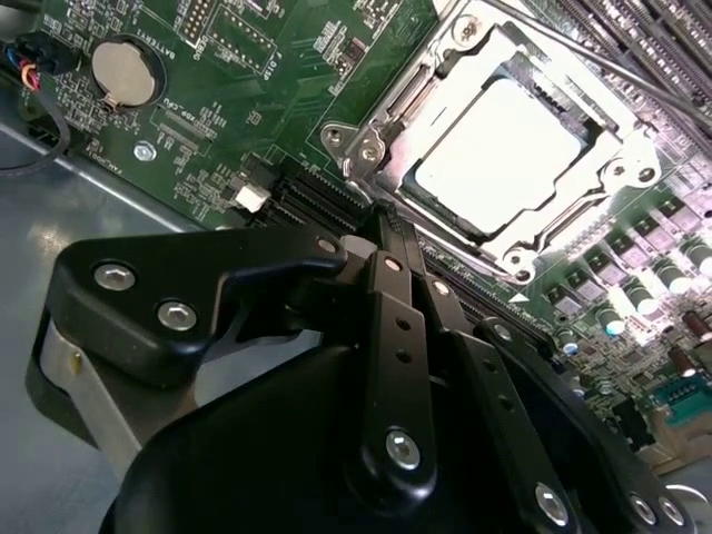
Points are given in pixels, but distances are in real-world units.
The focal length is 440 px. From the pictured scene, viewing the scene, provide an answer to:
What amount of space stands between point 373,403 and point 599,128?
0.401 ft

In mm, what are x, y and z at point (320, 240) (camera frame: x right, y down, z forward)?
(-9, -6, 118)

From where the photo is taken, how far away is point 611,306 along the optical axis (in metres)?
0.19

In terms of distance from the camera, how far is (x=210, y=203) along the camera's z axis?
0.17 m

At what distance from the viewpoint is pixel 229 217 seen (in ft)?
0.52

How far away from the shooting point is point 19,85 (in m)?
0.16

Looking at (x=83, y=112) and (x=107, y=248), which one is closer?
(x=107, y=248)

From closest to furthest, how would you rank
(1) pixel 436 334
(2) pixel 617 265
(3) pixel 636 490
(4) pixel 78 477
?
(3) pixel 636 490, (1) pixel 436 334, (2) pixel 617 265, (4) pixel 78 477

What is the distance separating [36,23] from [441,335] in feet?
0.52

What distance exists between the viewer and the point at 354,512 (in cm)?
6.0

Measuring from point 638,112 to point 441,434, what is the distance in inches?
4.94

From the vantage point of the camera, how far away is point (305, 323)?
11.3 cm

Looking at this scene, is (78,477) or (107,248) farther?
(78,477)

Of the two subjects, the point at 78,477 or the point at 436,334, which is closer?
the point at 436,334

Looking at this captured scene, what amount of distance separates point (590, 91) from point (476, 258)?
7.0cm

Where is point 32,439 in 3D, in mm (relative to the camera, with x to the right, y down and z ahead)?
(-190, 104, 257)

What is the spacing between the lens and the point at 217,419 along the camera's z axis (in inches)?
2.54

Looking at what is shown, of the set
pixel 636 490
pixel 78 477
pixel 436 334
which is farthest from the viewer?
pixel 78 477

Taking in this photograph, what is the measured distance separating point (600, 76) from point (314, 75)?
90 mm

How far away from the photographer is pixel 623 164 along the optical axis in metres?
0.14

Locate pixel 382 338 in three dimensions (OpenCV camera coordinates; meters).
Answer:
(0.005, 0.015, 0.086)

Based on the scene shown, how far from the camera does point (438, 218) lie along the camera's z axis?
163mm

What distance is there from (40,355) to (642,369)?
0.24 meters
